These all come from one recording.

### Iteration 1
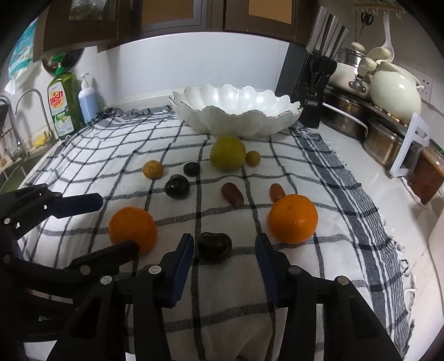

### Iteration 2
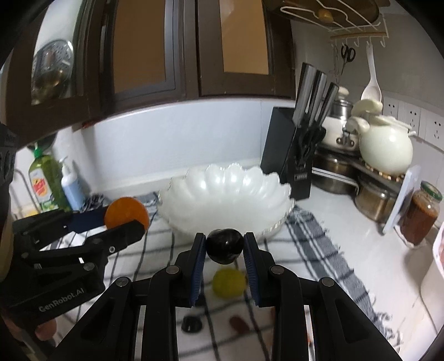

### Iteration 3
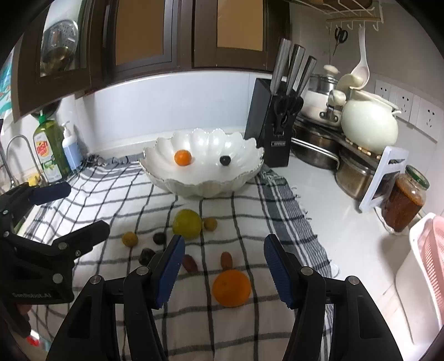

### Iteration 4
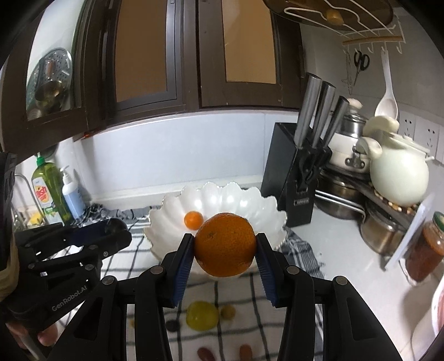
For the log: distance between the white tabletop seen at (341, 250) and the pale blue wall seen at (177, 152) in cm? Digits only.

47.9

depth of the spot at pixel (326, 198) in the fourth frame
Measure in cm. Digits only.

36.6

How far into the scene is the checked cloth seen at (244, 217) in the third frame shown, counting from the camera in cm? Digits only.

30.6

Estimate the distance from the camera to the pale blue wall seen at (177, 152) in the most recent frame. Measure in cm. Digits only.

44.9

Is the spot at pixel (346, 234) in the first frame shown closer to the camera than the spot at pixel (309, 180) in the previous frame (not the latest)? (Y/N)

Y

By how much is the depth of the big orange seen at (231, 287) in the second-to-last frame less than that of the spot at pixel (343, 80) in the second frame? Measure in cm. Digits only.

19.0

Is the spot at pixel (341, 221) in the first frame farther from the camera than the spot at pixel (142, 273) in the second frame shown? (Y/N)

N

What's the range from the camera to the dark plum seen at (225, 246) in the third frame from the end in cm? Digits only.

11.1

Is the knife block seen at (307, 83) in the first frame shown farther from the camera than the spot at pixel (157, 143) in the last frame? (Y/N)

N

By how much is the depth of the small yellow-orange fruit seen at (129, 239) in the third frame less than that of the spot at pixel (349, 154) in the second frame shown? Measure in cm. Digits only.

12.6

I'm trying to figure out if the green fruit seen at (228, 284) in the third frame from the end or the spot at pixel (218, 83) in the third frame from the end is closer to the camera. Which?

green fruit seen at (228, 284) in the third frame from the end

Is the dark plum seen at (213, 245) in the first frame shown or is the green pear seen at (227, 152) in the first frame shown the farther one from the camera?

green pear

